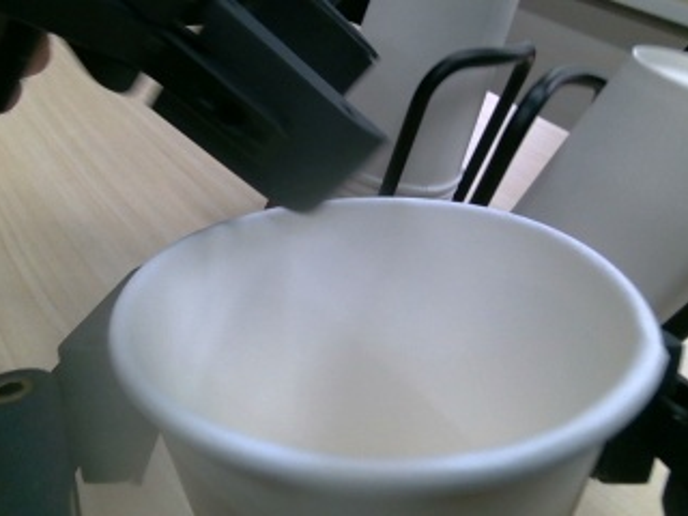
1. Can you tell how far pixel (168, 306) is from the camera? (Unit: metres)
0.077 m.
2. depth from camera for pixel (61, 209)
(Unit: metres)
0.237 m.
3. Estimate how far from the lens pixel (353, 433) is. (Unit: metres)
0.096 m.
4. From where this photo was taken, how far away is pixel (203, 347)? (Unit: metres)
0.081 m.
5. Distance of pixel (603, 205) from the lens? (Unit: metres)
0.147 m.
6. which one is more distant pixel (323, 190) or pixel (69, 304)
Pixel (69, 304).
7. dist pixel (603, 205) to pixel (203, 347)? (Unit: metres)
0.125 m.
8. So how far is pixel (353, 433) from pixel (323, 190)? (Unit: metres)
0.051 m.
